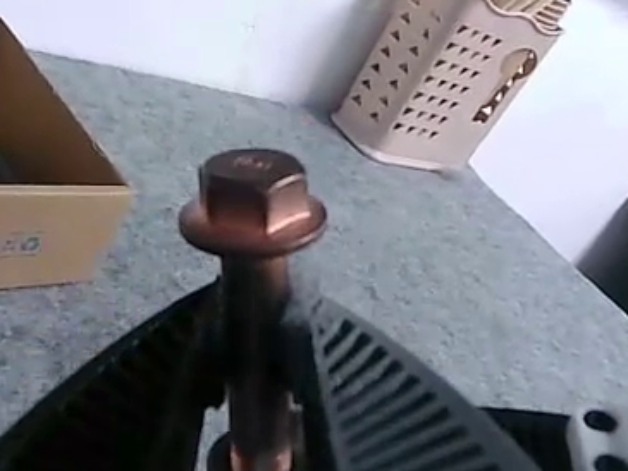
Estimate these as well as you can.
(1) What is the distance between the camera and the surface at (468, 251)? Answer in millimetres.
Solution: ~605 millimeters
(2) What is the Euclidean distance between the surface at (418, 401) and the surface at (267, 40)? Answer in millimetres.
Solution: ~544 millimeters
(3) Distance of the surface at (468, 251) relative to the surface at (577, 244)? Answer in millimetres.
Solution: ~696 millimeters
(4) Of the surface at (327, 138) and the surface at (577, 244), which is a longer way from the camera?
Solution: the surface at (577, 244)
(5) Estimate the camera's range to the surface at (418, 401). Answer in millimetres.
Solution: ~98 millimeters
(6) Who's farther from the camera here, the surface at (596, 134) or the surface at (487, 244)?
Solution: the surface at (596, 134)
